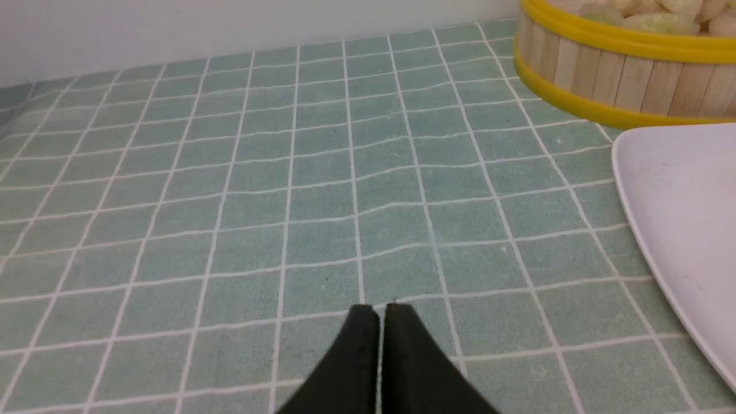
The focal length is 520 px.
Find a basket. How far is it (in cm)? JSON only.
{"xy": [627, 78], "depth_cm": 36.8}
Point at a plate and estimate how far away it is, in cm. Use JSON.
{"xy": [673, 160], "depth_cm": 34.2}
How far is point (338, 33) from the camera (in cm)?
55.4
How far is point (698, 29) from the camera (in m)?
0.413
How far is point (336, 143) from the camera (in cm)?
41.5
